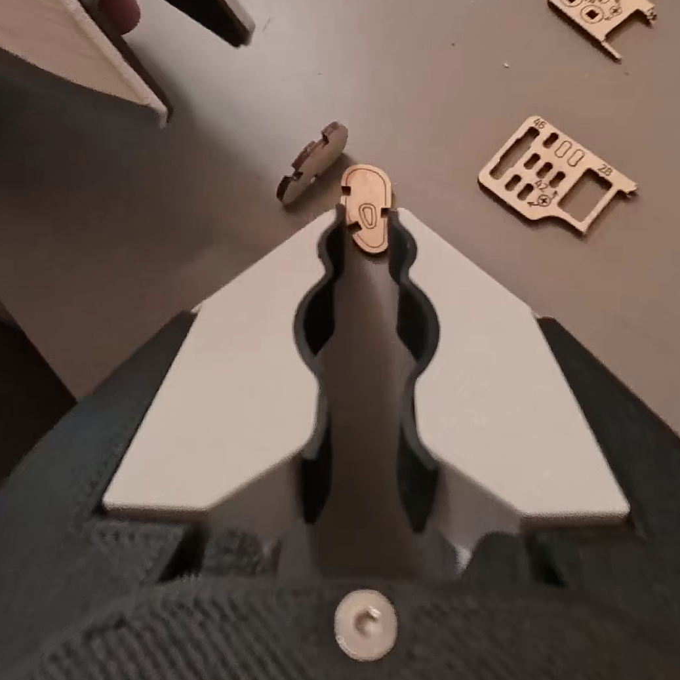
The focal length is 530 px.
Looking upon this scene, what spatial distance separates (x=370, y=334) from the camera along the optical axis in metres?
0.151

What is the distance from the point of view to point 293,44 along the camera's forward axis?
16.7 cm

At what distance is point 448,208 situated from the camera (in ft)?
0.500

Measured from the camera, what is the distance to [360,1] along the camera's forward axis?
0.166 meters

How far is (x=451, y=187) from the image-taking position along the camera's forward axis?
0.153 metres

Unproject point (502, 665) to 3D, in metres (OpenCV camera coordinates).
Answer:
(0.015, 0.028, 0.052)

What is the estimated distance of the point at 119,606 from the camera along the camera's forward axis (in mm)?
57

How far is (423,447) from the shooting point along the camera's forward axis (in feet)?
0.244

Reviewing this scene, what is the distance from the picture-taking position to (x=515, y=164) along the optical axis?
5.96 inches

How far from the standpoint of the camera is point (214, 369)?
0.283ft
